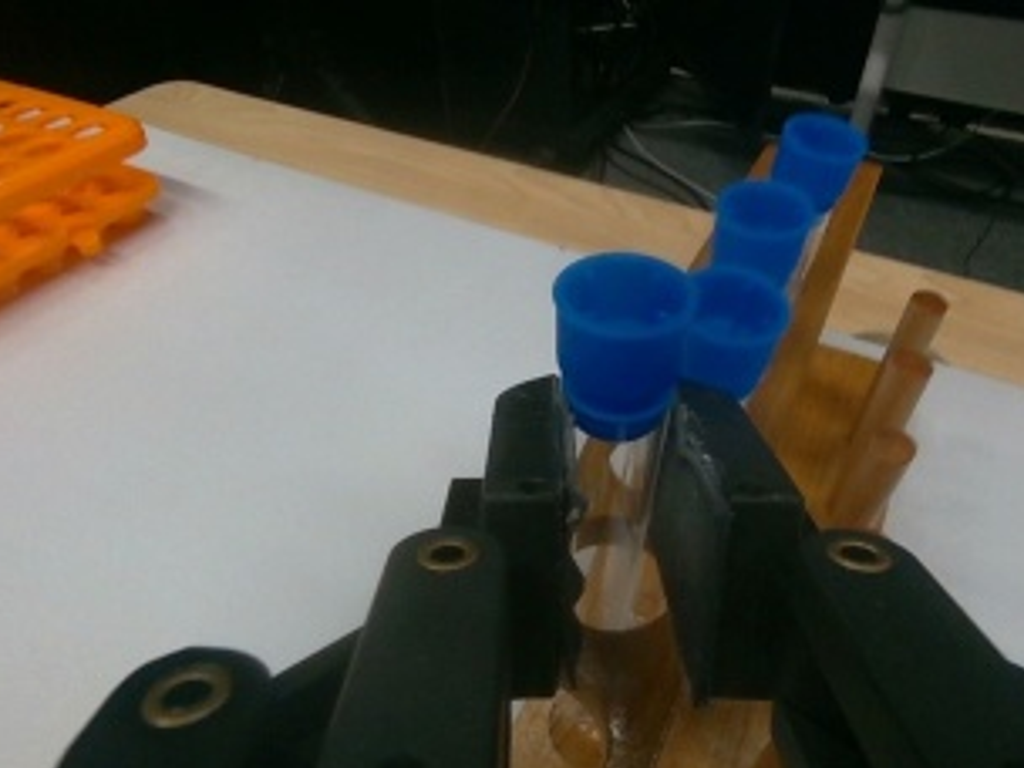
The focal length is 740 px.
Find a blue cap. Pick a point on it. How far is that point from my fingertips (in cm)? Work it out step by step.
Where the fingertips would meet: at (595, 446), depth ≈ 11.2 cm
Blue cap: at (624, 301), depth ≈ 7.5 cm
Ahead = object depth - fingertip depth = 7.5 - 11.2 = -3.7 cm
Right of the fingertips ≈ 0.0 cm
Down from the fingertips ≈ -1.7 cm
Total distance = √(ahead² + right² + down²) = √((-3.7)² + 0.0² + (-1.7)²) = 4.1 cm
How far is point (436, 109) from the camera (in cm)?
150.2
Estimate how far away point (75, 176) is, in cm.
32.1
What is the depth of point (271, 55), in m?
1.43
